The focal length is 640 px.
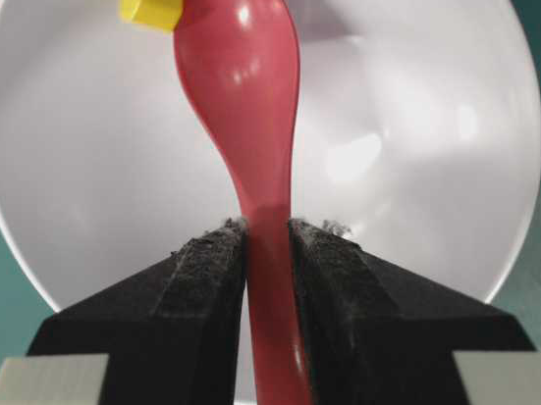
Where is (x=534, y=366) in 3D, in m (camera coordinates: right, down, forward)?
(0.031, 0.019, 0.075)

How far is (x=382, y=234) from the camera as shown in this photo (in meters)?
0.211

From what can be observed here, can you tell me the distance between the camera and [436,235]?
0.639ft

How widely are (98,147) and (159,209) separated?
3.0 centimetres

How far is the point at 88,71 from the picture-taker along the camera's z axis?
0.200m

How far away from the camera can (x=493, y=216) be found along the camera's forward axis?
17.5 centimetres

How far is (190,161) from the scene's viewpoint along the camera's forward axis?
8.94 inches

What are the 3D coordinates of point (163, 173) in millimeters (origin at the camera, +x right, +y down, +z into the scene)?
(-38, -10, 225)

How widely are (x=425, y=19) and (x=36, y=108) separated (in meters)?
0.117

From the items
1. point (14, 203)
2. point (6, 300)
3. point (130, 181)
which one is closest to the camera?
point (14, 203)

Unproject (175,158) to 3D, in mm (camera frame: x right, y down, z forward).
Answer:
(-34, -16, 226)

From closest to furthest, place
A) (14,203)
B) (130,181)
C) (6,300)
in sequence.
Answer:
(14,203)
(130,181)
(6,300)

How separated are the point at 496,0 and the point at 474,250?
67 millimetres

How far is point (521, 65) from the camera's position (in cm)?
15.4

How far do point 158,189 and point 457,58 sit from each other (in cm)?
10.8

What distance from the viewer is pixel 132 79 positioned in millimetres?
212

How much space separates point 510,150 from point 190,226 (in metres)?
0.109

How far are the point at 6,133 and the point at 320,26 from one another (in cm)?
10.0

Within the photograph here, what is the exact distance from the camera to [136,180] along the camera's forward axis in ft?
0.723

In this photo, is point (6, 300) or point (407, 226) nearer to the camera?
point (407, 226)

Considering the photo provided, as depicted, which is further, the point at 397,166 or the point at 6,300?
the point at 6,300

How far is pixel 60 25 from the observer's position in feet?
0.600

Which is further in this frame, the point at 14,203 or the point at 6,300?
the point at 6,300
